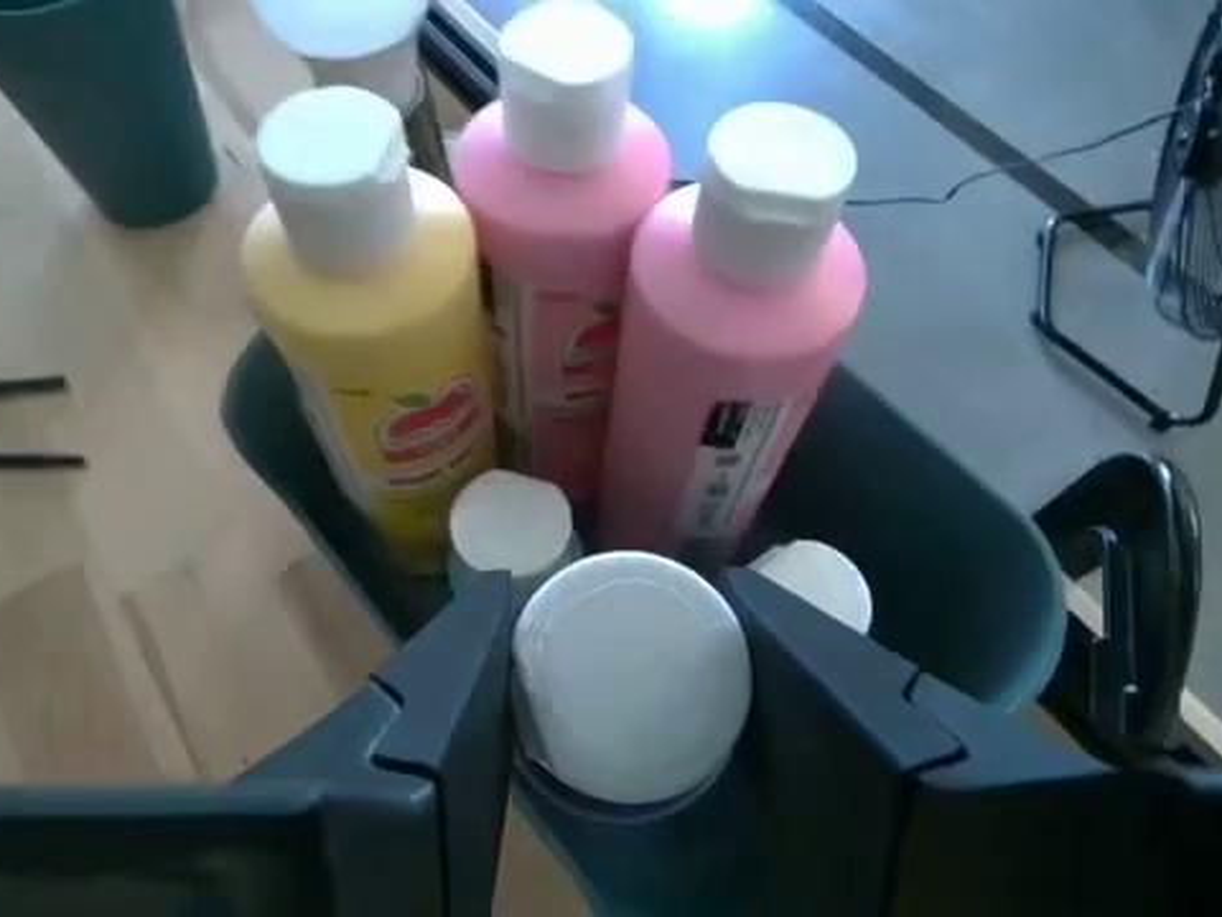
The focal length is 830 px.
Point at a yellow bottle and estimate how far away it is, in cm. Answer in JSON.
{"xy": [360, 240], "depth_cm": 15.7}
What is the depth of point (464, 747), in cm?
6.6
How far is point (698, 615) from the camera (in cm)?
9.1
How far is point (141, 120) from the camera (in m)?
0.31
